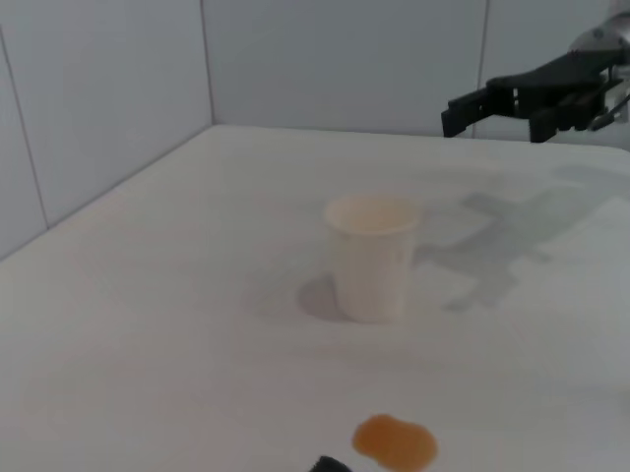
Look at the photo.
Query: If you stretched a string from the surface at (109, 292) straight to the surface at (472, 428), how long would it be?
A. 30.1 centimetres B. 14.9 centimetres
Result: A. 30.1 centimetres
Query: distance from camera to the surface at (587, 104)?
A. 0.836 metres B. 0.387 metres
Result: B. 0.387 metres
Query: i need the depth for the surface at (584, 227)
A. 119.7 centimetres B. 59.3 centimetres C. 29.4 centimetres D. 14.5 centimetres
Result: B. 59.3 centimetres
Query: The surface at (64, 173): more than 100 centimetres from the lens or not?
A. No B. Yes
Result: A. No
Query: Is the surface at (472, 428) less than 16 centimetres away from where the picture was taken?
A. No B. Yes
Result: A. No
